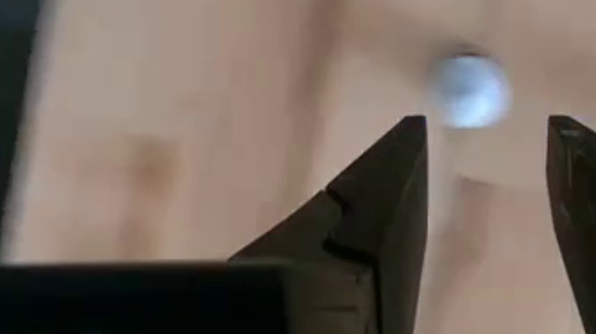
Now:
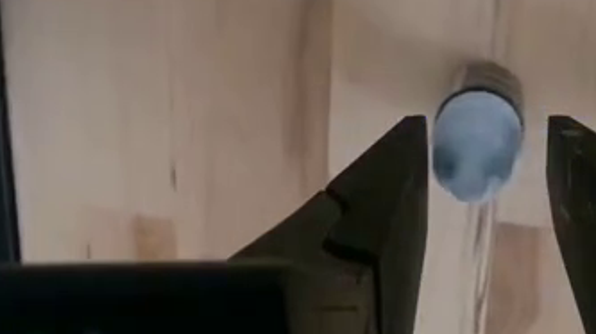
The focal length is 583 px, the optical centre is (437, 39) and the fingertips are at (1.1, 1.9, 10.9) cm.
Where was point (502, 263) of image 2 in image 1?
[457, 211]
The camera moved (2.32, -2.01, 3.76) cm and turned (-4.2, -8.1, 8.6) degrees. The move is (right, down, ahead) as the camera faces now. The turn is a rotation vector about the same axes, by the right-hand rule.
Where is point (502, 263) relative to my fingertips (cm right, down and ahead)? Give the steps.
Same point in image 1: (457, 211)
Lens distortion: small
Without the rotation = (457, 211) rotated by (4.2, 8.1, -8.6) degrees = (562, 157)
Disparity in y = 157 - 263 = -106 px
Pixels from centre = 157 - 39 = 118 px
Depth = (focal length * move down - pixels from centre * move ahead) / disparity = (583 * (-2.01) - 118 * 3.76) / (-106) = (-1171.83 - 443.68) / (-106) = -1615.51 / (-106) = 15.2 cm
Right of the camera = (x - centre x) * depth / focal length = (502 - 437) * 15.2 / 583 = 1.7 cm
Down from the camera = (y - centre y) * depth / focal length = (263 - 39) * 15.2 / 583 = 5.8 cm
Offset = (right, down, depth) - fingertips = (1.7, 5.8, 15.2) - (1.1, 1.9, 10.9) = (0.6, 3.9, 4.3) cm
Is that point where the fingertips would close? no
